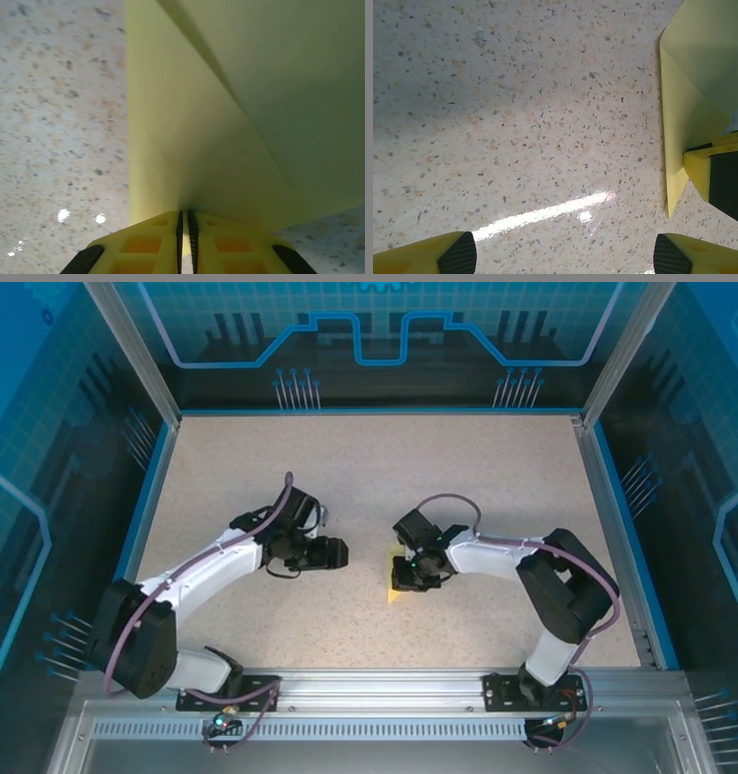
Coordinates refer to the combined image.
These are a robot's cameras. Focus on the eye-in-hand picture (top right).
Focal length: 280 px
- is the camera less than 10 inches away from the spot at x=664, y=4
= yep
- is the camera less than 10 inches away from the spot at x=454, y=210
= yep
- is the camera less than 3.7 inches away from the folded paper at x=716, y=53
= nope
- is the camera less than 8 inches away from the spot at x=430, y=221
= yep
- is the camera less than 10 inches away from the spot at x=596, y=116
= yep
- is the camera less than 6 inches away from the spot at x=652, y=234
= nope
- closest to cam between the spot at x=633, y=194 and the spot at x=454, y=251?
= spot at x=454, y=251
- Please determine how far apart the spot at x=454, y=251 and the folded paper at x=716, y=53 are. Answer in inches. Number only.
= 9.4
